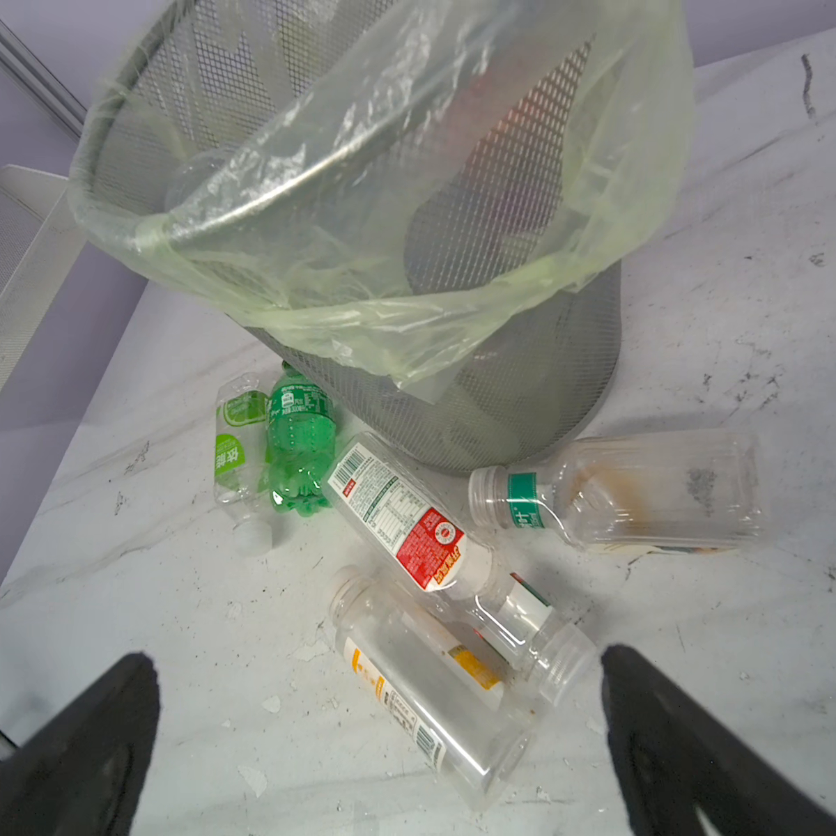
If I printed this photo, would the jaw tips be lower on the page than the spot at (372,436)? yes
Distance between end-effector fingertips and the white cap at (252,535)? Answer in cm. 33.1cm
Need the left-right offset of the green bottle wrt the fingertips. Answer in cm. left by 6.1cm
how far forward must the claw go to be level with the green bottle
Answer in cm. 31.3cm
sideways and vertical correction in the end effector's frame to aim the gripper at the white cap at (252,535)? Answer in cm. left by 10.0cm; down by 18.9cm
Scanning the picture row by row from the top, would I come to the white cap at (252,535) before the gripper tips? yes
